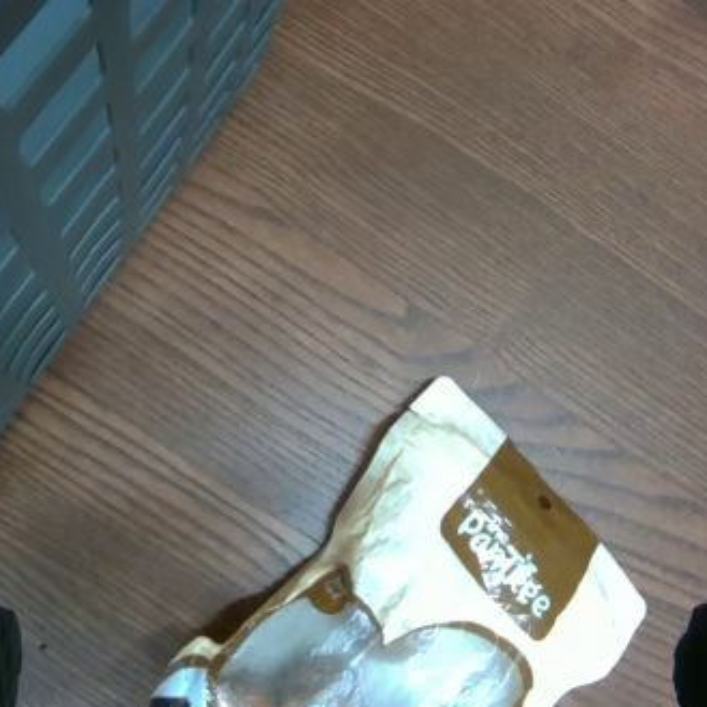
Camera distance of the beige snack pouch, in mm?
294 mm

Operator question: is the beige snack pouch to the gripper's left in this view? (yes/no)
No

